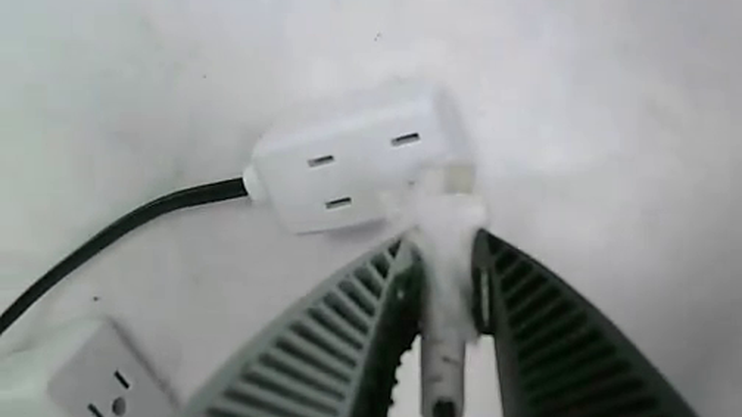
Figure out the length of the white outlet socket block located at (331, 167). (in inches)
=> It's 2.3 in long.
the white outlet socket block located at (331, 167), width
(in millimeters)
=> It measures about 33 mm.
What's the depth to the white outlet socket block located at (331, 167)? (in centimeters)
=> 16.7 cm, roughly.
